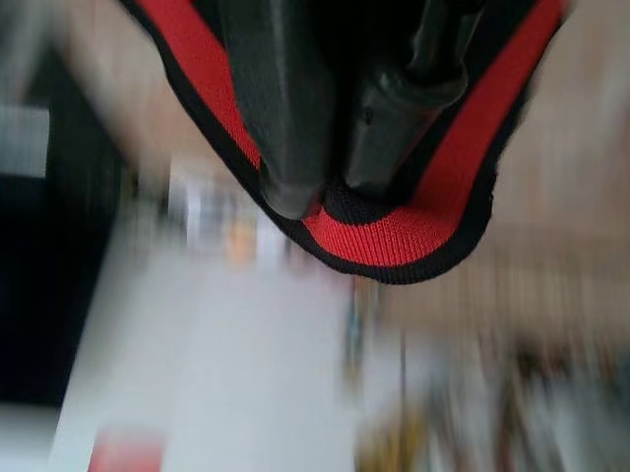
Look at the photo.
what's the real distance the spot at (451, 308) to the spot at (622, 364)
I need it in inches.
15.7 inches

Guess how far the spot at (508, 296) is from the lens. I need it in inches.
31.8 inches

How far is the spot at (528, 49) from me, looking through this camera (inches)?
3.7 inches

